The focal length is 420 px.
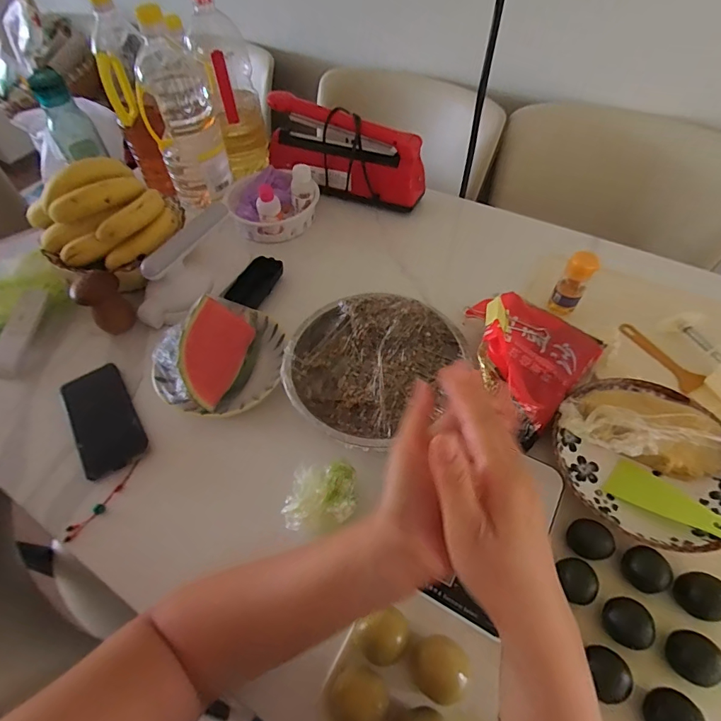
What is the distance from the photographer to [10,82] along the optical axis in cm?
97.2

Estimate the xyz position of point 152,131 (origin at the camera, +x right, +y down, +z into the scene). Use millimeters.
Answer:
(-327, -356, 660)

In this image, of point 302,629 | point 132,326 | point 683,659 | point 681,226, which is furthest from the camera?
point 681,226

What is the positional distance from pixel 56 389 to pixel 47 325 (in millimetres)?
127

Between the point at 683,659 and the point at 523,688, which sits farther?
the point at 683,659

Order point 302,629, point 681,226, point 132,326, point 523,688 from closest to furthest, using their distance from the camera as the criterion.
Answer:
point 523,688, point 302,629, point 132,326, point 681,226

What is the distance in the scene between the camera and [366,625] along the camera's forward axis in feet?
1.17

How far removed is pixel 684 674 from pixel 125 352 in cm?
70.3

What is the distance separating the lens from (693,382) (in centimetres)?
53.4

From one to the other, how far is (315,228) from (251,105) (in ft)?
0.81

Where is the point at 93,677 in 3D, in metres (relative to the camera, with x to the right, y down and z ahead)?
(-0.171, 0.203, 0.250)

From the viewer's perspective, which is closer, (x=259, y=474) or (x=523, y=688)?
(x=523, y=688)

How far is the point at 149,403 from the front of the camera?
0.51 m

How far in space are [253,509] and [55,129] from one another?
24.32 inches

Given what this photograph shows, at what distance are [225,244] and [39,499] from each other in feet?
1.39

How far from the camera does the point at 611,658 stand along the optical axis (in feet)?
1.12

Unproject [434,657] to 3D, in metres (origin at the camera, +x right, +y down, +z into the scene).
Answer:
(0.061, 0.250, 0.340)

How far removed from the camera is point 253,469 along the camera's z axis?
0.52 m

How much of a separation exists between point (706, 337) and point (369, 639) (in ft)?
1.80

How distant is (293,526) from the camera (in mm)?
418

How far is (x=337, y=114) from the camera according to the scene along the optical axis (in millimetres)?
696

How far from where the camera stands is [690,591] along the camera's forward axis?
0.38 meters

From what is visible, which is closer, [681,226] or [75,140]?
[75,140]
